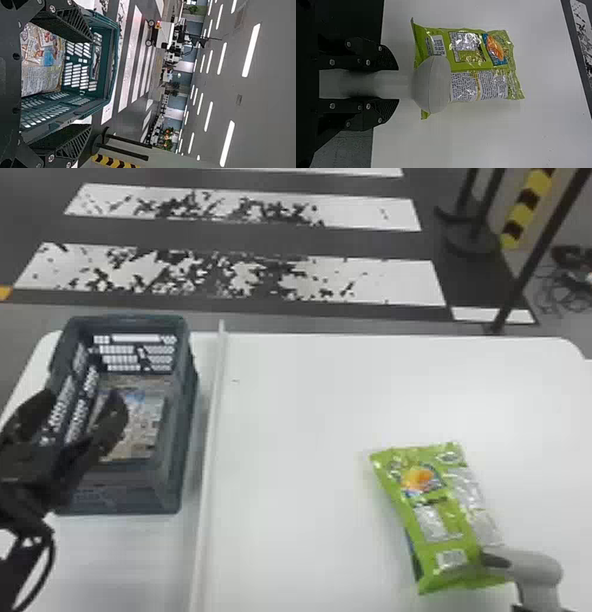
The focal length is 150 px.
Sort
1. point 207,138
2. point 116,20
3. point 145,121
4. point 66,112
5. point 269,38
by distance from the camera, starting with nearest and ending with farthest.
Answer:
point 66,112, point 116,20, point 269,38, point 207,138, point 145,121

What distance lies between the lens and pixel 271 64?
2.72 meters

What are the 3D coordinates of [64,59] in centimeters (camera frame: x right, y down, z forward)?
(-22.8, -6.6, 41.0)

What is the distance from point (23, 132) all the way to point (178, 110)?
15.07m

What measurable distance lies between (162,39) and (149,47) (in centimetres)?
79.4

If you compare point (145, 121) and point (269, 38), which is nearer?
point (269, 38)

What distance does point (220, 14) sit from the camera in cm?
752.6

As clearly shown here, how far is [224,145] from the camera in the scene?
3968mm

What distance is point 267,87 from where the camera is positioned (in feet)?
8.78

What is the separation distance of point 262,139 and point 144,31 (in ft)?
11.16

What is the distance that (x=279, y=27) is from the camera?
2725 mm

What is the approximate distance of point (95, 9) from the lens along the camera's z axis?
174.3 cm

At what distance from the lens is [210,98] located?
21.416 feet

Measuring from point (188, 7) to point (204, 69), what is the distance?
6567 millimetres

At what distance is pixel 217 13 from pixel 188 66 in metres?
6.16

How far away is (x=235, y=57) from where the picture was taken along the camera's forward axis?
4.61m

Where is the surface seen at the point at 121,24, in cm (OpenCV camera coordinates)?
(-45.0, -98.6, 251.9)

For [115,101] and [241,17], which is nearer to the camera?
[115,101]

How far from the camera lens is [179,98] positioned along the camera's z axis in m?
14.64

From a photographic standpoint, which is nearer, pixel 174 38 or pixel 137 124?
pixel 137 124

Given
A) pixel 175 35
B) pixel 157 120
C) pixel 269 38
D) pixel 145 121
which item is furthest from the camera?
pixel 157 120

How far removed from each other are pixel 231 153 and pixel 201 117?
4029 mm

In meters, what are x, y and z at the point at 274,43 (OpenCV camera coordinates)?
(2.319, -0.724, 2.747)
